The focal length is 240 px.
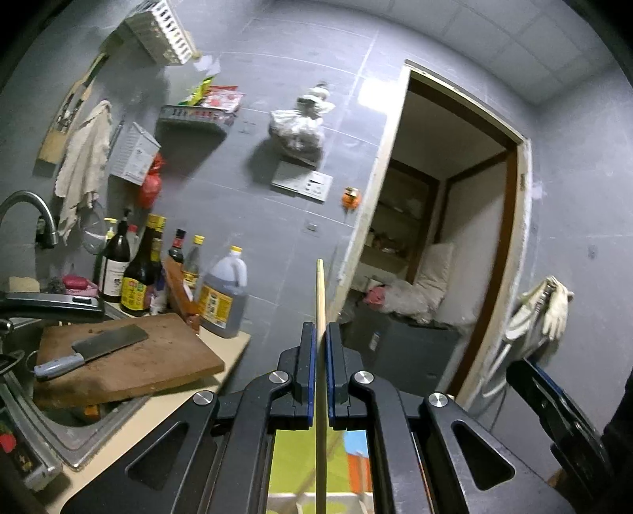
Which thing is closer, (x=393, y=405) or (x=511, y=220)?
(x=393, y=405)

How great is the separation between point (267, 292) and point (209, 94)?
0.70 metres

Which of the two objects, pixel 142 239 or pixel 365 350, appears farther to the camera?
pixel 365 350

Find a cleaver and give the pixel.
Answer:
(91,350)

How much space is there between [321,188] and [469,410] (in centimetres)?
111.9

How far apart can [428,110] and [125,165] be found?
1775mm

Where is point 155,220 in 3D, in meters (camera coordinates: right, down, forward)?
(-0.417, -0.119, 0.517)

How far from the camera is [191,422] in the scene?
54 millimetres

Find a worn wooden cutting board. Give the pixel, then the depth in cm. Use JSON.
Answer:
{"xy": [131, 366], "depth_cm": 29.4}

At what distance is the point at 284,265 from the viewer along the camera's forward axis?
72.7cm

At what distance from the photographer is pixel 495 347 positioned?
77.6 cm

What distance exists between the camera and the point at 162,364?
0.33 m

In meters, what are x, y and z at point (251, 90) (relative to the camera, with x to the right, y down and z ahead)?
(-0.242, -0.639, 0.685)

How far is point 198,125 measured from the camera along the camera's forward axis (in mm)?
612

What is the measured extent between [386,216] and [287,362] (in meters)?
2.13

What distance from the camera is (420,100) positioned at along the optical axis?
1.26 metres

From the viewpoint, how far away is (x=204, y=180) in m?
0.69

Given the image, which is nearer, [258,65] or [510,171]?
[258,65]

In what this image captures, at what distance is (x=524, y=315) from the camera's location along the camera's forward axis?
676 millimetres
